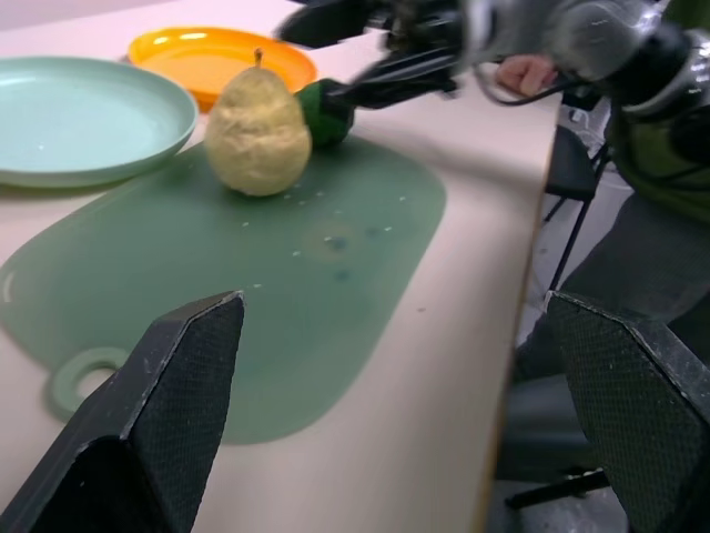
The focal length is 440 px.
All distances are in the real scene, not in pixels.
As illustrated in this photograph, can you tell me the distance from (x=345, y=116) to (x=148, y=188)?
16.5cm

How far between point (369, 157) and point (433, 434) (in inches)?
10.15

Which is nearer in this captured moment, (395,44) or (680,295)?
(395,44)

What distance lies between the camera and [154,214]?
0.29m

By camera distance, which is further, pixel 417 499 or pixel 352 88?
pixel 352 88

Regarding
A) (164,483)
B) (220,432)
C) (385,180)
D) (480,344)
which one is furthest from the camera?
(385,180)

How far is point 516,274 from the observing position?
0.32 m

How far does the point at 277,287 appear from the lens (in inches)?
10.22

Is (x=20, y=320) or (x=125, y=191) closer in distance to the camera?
(x=20, y=320)

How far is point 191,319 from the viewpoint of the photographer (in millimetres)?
75

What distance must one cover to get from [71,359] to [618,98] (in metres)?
0.39

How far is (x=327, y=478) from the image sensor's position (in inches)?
7.32

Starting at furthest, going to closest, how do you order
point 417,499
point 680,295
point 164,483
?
point 680,295
point 417,499
point 164,483

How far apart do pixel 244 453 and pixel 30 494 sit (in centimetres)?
14.4

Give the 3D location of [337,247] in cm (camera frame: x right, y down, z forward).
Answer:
(-1.2, -1.5, 29.7)

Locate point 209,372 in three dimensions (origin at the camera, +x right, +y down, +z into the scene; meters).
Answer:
(-0.026, 0.019, 0.079)

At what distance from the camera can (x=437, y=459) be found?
0.666ft

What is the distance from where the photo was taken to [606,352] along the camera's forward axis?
79 mm

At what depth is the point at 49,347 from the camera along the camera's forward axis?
0.20 meters

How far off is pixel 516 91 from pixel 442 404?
0.57 m

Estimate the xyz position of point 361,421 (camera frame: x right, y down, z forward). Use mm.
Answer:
(3, 73, 209)

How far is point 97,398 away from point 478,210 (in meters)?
0.35

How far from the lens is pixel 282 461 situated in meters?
0.19
